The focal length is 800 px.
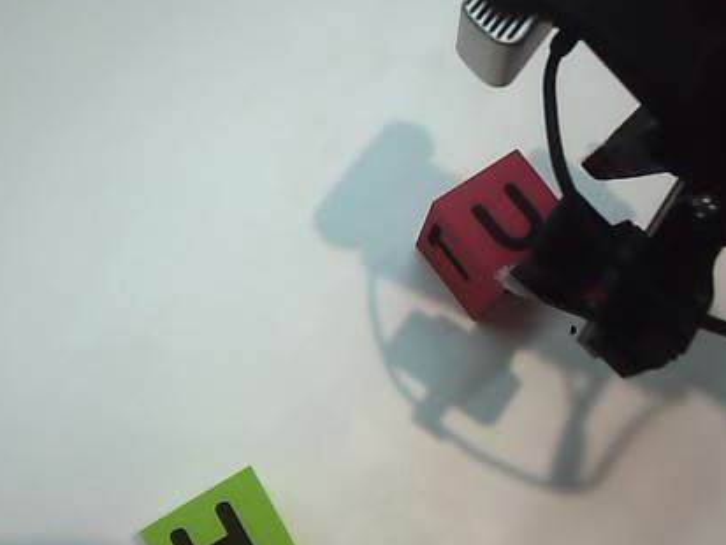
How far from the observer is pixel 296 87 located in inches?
17.74

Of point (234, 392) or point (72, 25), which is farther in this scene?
point (72, 25)

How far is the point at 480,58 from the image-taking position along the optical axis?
0.277 meters

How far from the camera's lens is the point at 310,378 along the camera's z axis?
39.1 cm

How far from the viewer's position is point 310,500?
0.369 m

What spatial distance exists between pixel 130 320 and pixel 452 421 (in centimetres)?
16.7

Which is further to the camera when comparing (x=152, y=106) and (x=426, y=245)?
(x=152, y=106)

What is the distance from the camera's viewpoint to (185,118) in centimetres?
43.7

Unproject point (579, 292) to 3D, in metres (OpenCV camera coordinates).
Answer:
(0.078, 0.007, 0.289)

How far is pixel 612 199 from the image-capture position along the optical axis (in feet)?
1.447

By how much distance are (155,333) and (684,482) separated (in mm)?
269

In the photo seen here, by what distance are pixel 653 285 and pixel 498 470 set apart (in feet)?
0.549

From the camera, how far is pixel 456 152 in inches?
17.48

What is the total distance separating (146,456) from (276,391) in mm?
68

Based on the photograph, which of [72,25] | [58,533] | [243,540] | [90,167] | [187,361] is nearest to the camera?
[243,540]

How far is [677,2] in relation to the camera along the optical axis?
0.245 meters

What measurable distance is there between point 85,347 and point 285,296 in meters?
0.101

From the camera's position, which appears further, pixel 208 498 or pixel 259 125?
pixel 259 125

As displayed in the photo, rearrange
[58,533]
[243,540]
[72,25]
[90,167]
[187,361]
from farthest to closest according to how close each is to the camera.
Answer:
[72,25] > [90,167] > [187,361] > [58,533] > [243,540]

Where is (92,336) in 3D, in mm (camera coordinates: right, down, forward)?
(-133, 32, 389)

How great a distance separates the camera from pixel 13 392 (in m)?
0.375

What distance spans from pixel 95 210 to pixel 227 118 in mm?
87

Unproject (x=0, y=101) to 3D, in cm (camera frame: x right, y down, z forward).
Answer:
(-19.4, -9.2, 43.2)
